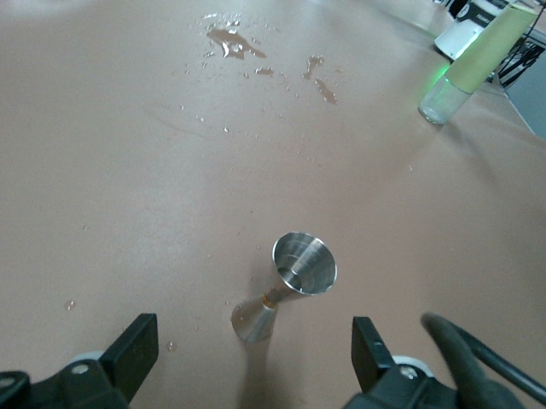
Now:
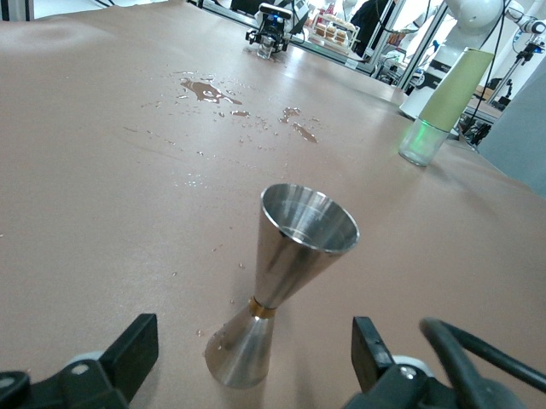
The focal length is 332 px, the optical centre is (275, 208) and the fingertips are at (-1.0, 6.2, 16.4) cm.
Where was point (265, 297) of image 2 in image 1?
[272, 297]
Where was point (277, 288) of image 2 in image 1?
[279, 297]
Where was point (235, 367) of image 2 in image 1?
[250, 332]
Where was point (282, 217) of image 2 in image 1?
[286, 255]
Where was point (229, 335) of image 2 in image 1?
[247, 312]
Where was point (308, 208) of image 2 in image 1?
[309, 246]
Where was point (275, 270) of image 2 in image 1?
[278, 289]
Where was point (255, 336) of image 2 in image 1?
[265, 316]
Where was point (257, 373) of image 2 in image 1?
[265, 333]
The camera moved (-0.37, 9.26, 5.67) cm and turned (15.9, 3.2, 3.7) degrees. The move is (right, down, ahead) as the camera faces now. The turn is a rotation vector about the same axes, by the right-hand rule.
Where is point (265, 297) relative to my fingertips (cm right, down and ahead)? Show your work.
Same point in image 1: (272, 297)
Lens distortion: small
With the camera's turn undone = (272, 297) rotated by (-15.9, -3.2, -3.7) degrees = (262, 408)
Disparity in y = 408 − 297 = 111 px
Pixels from centre = 408 − 208 = 200 px
Depth = (focal length × move down − pixels from centre × move ahead) / disparity = (332 × 9.26 − 200 × 5.67) / 111 = (3074.32 − 1134) / 111 = 1940.32 / 111 = 17.5 cm
Right of the camera = (x − centre x) × depth / focal length = (265 − 275) × 17.5 / 332 = -0.5 cm
Down from the camera = (y − centre y) × depth / focal length = (297 − 208) × 17.5 / 332 = 4.7 cm
From the fingertips = (right, down, depth) − fingertips = (-0.5, 4.7, 17.5) − (-1.0, 6.2, 16.4) = (0.5, -1.5, 1.1) cm
Between the fingers? maybe
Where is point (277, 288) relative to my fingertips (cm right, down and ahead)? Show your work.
Same point in image 1: (279, 297)
Lens distortion: small
With the camera's turn undone = (279, 297) rotated by (-15.9, -3.2, -3.7) degrees = (269, 407)
Disparity in y = 407 − 288 = 119 px
Pixels from centre = 407 − 208 = 199 px
Depth = (focal length × move down − pixels from centre × move ahead) / disparity = (332 × 9.26 − 199 × 5.67) / 119 = (3074.32 − 1128.33) / 119 = 1945.99 / 119 = 16.4 cm
Right of the camera = (x − centre x) × depth / focal length = (277 − 275) × 16.4 / 332 = 0.1 cm
Down from the camera = (y − centre y) × depth / focal length = (288 − 208) × 16.4 / 332 = 4.0 cm
From the fingertips = (right, down, depth) − fingertips = (0.1, 4.0, 16.4) − (-1.0, 6.2, 16.4) = (1.1, -2.2, 0.0) cm
Between the fingers? no
